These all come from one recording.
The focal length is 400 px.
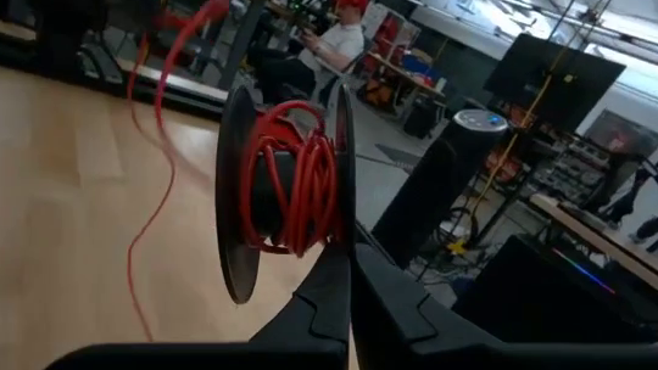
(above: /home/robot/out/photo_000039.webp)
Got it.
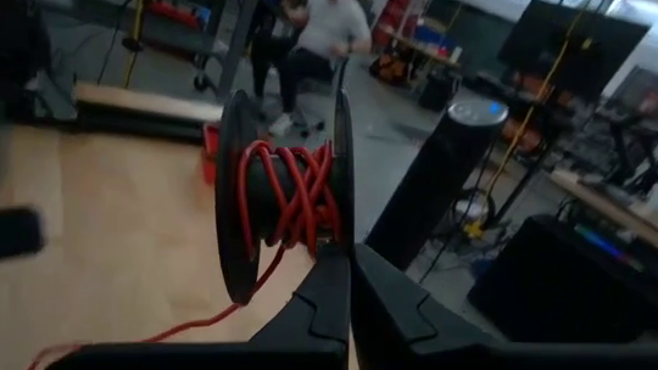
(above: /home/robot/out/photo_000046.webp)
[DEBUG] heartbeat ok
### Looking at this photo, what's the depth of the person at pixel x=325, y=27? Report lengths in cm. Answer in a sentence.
It's about 282.4 centimetres away.

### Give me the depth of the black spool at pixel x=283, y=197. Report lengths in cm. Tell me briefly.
Somewhere near 11.4 centimetres.

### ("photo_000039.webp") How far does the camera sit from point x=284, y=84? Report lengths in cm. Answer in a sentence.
The camera is 293.7 centimetres from point x=284, y=84.

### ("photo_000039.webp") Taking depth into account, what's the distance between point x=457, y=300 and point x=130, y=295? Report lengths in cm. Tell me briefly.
Somewhere around 212.4 centimetres.

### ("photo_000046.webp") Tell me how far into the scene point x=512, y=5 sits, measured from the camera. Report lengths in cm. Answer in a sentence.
It's about 466.4 centimetres away.

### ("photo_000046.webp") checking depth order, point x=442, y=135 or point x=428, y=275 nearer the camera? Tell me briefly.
Point x=442, y=135, I think.

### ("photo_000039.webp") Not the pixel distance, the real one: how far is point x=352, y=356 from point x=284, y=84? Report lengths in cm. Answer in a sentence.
I'd say 275.1 centimetres.

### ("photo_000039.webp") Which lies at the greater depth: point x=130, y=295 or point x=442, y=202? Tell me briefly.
Looks like point x=442, y=202.

